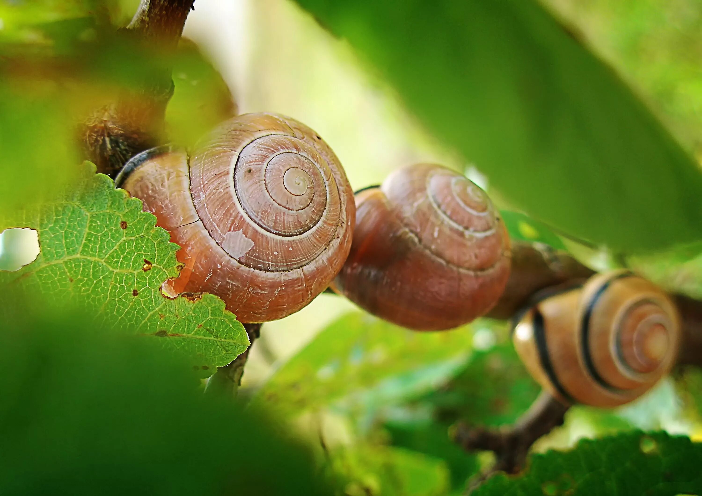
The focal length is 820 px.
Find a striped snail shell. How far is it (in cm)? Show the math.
Location: (250, 212)
Endpoints: (135, 158), (343, 259)
Size in pixels = √((343 − 135)² + (259 − 158)²) = 231 px
True size ≈ 1.9 cm
Distance from the camera = focal length × true size / size in pixels = 820 × 1.9 / 231 = 6.7 cm
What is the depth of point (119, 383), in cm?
4.7
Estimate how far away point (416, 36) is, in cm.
9.3
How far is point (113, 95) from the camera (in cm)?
6.2
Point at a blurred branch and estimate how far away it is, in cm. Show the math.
Location: (513, 435)
Endpoints: (465, 449), (568, 407)
Size in pixels = √((568 − 465)² + (449 − 407)²) = 111 px
True size ≈ 1.5 cm
Distance from the camera = focal length × true size / size in pixels = 820 × 1.5 / 111 = 11.1 cm
